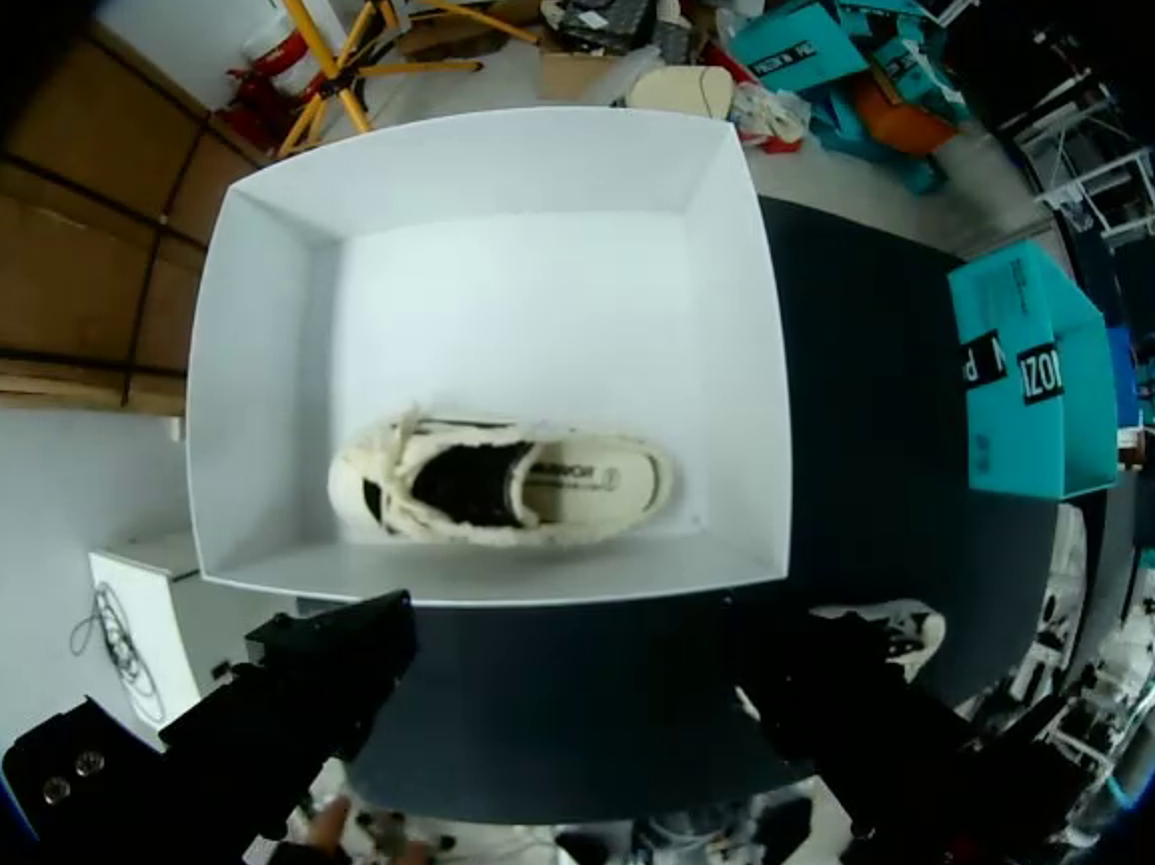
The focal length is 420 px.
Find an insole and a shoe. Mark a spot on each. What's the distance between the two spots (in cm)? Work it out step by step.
Insole: at (585, 481), depth ~ 31.3 cm
Shoe: at (429, 479), depth ~ 28.2 cm
Gap in the image plane ~ 10.9 cm
Depth gap = 31.3 - 28.2 = 3.1 cm
Distance = sqrt(gap in the image plane**2 + depth gap**2) = sqrt(10.9**2 + 3.1**2) = 11.3 cm
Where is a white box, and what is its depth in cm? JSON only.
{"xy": [559, 265], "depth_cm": 33.9}
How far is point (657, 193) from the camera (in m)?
0.30
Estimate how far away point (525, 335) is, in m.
0.34
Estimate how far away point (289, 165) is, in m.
0.20
